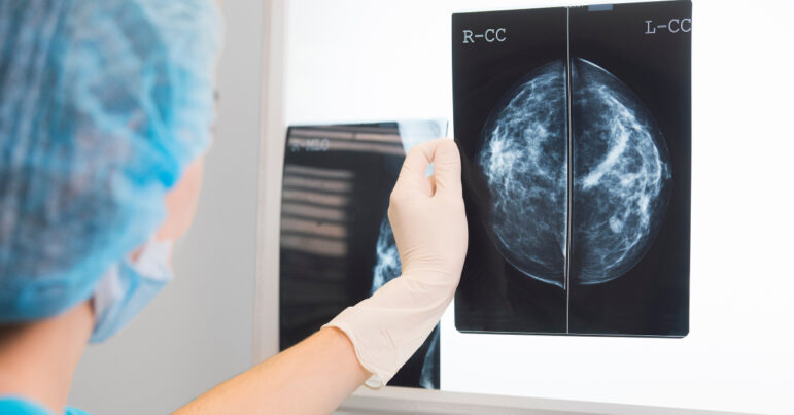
The distance from the x-ray film @ (x=345, y=228) to the white latex glove @ (x=420, y=261) is 111 mm.
As for point (x=162, y=66) and the white latex glove @ (x=420, y=261), the farther away is the white latex glove @ (x=420, y=261).
Straight-line distance, point (x=599, y=179) to point (x=463, y=343): 208 mm.
Measured in 3D, the distance from point (x=162, y=66) to point (x=573, y=103) is 407 mm.
The x-ray film @ (x=345, y=228) sits 767 mm from the camera.
